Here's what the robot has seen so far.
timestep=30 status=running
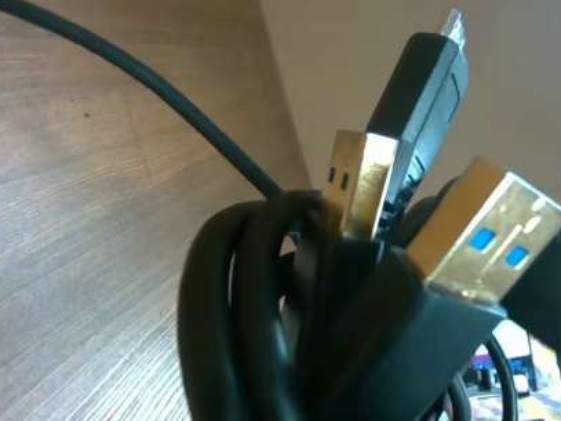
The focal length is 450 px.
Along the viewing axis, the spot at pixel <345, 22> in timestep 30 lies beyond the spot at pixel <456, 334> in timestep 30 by 71.5 centimeters.
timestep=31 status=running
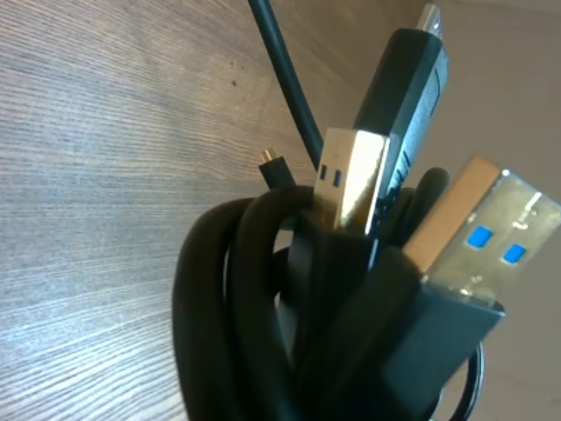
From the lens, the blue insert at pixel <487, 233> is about 7.5 centimeters away.
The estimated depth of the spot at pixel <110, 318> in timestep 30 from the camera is 39.1 centimeters.
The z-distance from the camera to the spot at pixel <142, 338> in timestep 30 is 42.0 centimeters.
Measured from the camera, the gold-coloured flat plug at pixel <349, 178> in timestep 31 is 9.2 centimeters away.
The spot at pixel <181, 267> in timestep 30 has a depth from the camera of 48.6 centimeters.
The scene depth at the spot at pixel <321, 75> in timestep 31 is 50.7 centimeters.
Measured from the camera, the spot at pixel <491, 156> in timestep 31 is 75.9 centimeters away.
